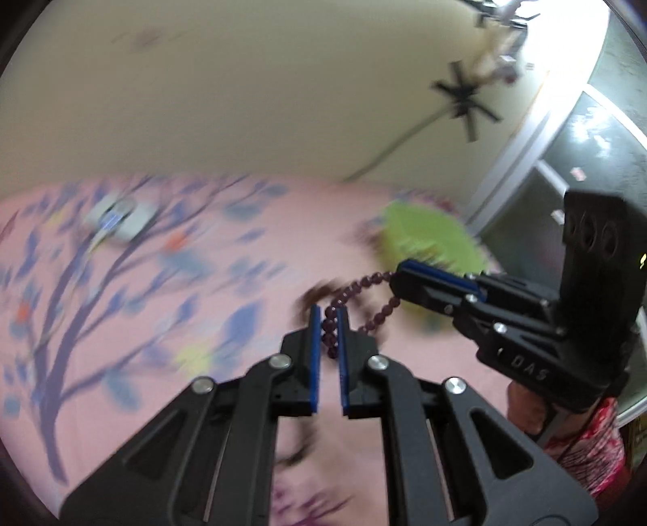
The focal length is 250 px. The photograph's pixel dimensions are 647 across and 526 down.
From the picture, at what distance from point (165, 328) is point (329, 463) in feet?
0.621

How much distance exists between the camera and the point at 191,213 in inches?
11.41

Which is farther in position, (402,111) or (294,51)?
(402,111)

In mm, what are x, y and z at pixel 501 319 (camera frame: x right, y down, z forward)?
(87, 31, 98)

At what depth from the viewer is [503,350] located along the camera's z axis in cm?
8.6

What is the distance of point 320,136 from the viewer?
350 mm

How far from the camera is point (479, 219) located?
59.9 centimetres

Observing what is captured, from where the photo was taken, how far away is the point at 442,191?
0.555 metres

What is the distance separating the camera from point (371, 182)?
1.521 ft

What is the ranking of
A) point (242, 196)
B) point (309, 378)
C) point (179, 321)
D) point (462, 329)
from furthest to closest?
point (242, 196) → point (179, 321) → point (462, 329) → point (309, 378)

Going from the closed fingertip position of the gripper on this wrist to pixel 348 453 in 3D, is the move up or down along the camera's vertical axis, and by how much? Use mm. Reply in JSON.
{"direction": "down", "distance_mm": 140}

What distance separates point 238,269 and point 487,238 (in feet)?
2.111

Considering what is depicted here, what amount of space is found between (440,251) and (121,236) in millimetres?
483

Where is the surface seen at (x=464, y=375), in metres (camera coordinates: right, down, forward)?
(0.179, 0.154, 0.263)

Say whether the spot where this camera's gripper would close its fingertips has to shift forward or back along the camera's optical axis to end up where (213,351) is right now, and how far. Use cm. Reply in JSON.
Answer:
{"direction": "forward", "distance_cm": 6.4}

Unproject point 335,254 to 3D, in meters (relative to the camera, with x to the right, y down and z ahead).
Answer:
(0.012, -0.004, 0.328)

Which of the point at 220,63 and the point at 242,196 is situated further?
the point at 242,196

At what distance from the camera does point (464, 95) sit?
33.3 cm

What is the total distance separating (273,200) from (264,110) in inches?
5.29

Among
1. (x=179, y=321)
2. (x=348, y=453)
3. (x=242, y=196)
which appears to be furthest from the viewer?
(x=242, y=196)

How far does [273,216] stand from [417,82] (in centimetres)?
31.1

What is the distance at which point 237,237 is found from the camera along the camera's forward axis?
0.952 feet

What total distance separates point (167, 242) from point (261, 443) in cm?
26.8

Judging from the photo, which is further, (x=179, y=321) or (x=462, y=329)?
(x=179, y=321)

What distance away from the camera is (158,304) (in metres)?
0.199

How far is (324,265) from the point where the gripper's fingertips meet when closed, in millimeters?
180

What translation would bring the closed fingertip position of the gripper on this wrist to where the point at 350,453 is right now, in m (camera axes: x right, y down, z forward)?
(0.022, 0.141, 0.041)
